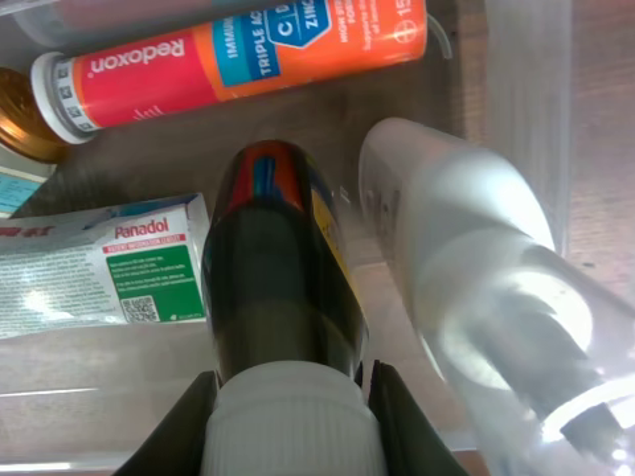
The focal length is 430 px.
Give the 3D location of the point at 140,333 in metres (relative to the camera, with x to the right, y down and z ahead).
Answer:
(-0.094, 0.051, 0.219)

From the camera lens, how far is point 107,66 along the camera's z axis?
14.4 centimetres

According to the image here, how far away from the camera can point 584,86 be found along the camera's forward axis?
0.18 meters

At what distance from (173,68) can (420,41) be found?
8.4 cm

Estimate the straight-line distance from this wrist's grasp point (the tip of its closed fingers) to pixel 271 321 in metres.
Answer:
0.02

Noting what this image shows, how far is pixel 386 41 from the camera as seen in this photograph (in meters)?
0.14

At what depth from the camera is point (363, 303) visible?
0.689 ft

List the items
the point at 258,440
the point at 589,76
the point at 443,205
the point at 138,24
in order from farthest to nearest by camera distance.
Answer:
the point at 589,76
the point at 138,24
the point at 443,205
the point at 258,440

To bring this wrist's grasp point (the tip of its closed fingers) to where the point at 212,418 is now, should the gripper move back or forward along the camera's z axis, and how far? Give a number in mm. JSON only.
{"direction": "back", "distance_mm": 23}

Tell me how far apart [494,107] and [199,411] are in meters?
0.16

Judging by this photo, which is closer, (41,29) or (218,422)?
(218,422)

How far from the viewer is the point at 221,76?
0.480ft

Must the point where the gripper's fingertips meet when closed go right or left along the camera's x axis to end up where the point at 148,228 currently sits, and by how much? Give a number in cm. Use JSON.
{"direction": "left", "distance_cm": 5.6}

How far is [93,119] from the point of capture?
0.15 meters

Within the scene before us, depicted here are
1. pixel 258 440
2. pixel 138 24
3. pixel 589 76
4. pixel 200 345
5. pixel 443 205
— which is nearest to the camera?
pixel 258 440

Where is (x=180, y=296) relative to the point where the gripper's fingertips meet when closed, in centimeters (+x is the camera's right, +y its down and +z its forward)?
(-4.6, -1.0, 7.9)

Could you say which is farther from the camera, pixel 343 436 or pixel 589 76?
pixel 589 76

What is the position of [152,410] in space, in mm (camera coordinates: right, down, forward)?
(-94, 98, 235)

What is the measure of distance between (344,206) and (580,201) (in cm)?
9.8

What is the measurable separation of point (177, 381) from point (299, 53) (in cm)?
17.8

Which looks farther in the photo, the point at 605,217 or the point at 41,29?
the point at 605,217

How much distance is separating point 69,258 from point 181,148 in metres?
0.07

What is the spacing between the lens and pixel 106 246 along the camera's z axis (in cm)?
16.4

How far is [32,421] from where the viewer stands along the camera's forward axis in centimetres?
24.1

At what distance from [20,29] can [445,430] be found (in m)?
0.27

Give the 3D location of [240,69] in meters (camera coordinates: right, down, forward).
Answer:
(-0.027, -0.058, 0.145)

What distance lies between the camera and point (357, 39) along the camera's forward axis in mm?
143
